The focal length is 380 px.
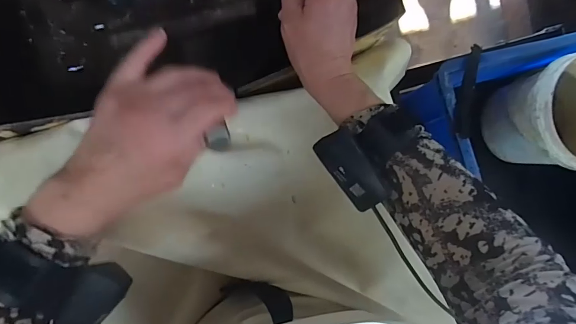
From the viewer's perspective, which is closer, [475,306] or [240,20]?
[475,306]

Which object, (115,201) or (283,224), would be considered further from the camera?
(283,224)

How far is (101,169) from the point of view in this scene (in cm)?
27.4

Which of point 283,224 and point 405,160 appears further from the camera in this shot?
point 283,224

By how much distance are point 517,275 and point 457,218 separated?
0.180 feet

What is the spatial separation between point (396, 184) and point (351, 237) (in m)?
0.105

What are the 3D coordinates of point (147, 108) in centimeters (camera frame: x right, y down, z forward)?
(-10.0, -3.8, 27.4)

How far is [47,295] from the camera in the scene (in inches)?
10.39

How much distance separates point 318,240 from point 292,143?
0.362 ft

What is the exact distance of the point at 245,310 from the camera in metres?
0.362

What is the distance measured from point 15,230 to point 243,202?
0.675 ft

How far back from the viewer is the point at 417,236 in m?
0.322

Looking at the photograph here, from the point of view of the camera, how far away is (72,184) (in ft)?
0.914

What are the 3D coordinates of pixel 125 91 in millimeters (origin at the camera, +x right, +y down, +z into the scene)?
(-120, -52, 286)

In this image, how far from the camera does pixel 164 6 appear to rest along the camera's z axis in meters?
0.409

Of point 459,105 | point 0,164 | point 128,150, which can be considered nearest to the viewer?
point 128,150

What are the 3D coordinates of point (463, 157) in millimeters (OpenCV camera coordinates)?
(237, -5, 515)

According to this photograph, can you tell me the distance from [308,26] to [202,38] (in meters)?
0.121

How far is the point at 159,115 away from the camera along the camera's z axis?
27.2cm

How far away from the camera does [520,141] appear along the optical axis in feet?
1.886

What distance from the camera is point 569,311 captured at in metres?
0.229

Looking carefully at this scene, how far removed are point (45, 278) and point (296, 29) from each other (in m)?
0.277

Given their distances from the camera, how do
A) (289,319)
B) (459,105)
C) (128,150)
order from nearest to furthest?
1. (128,150)
2. (289,319)
3. (459,105)
